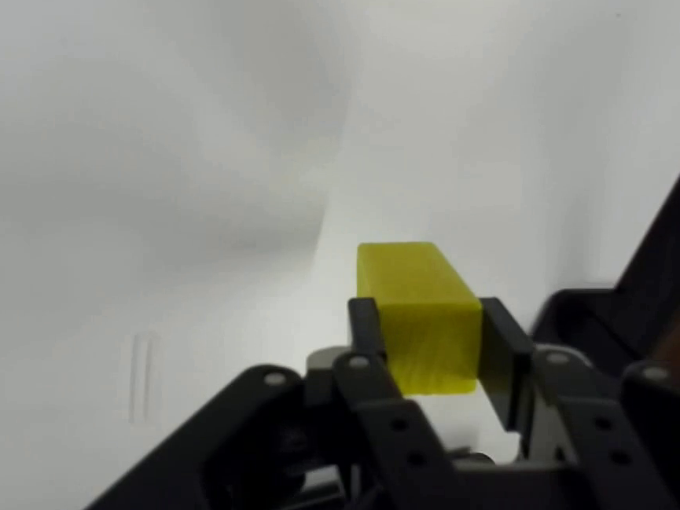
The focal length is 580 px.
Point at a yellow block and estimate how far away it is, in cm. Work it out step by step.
Location: (408, 277)
Edge pixels: (380, 319), (481, 316)
Span in pixels = √((481 - 380)² + (319 - 316)²) = 101 px
Real span ≈ 2.7 cm
Depth = focal length · real span / span in pixels = 580 · 2.7 / 101 = 15.5 cm
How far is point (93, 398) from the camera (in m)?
0.26
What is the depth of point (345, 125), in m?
0.22
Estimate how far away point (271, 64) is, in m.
0.20
